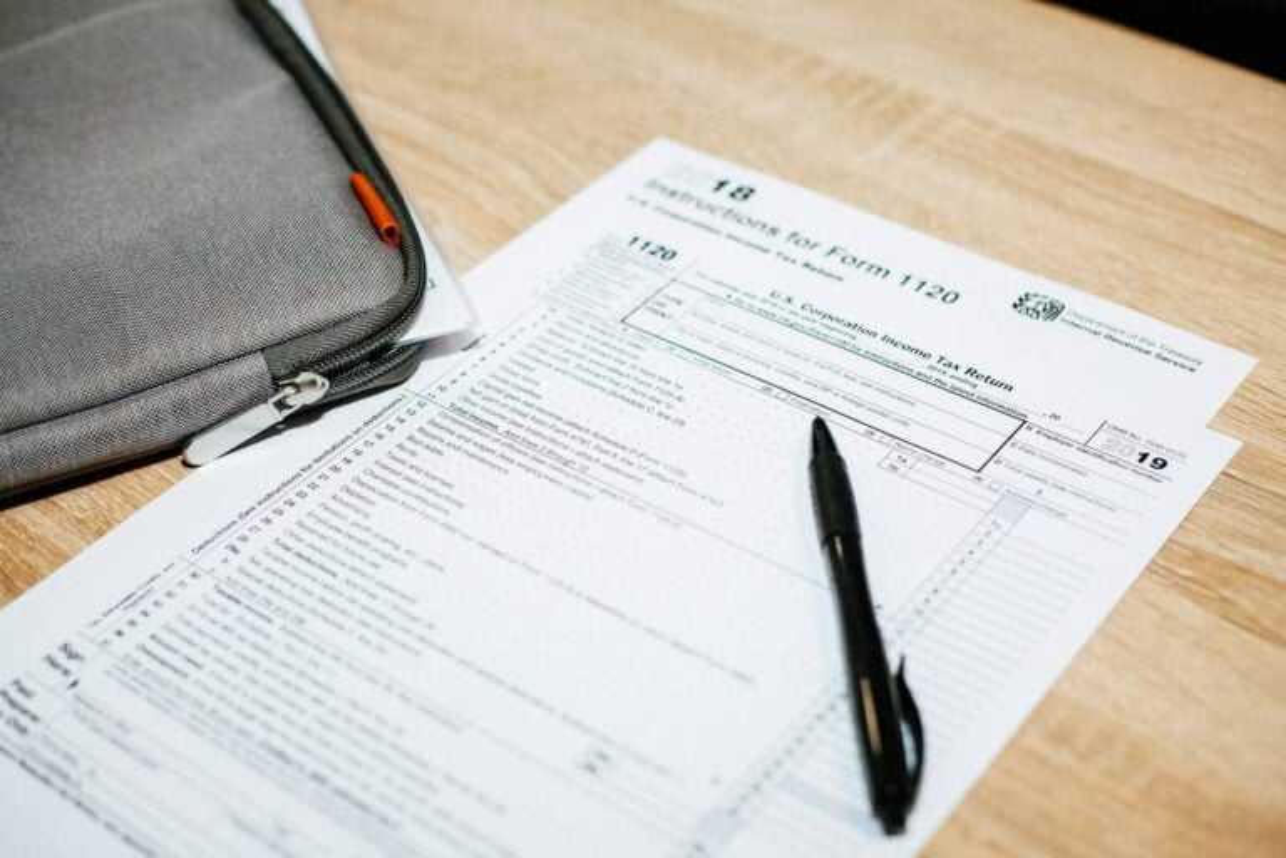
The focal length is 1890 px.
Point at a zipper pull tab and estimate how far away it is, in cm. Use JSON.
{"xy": [255, 419], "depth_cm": 58.3}
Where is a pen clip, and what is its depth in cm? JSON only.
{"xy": [911, 724], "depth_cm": 51.0}
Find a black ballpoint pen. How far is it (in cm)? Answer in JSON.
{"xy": [866, 642], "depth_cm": 51.6}
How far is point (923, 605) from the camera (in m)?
0.537
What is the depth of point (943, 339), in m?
0.616
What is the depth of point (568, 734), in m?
0.513
